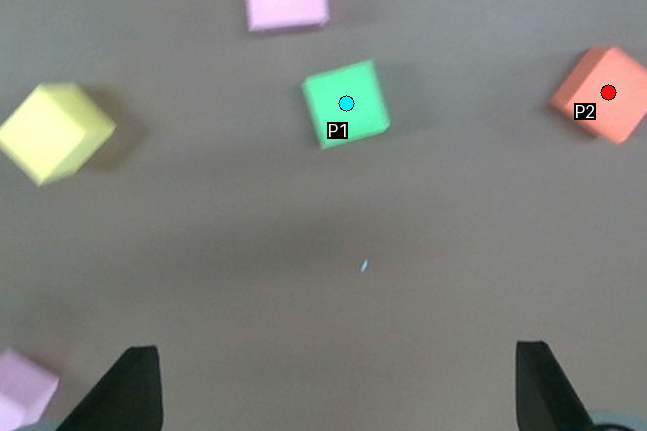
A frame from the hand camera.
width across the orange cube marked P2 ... 79 mm
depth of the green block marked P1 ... 529 mm
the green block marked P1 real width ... 66 mm
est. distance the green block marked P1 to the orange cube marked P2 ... 228 mm
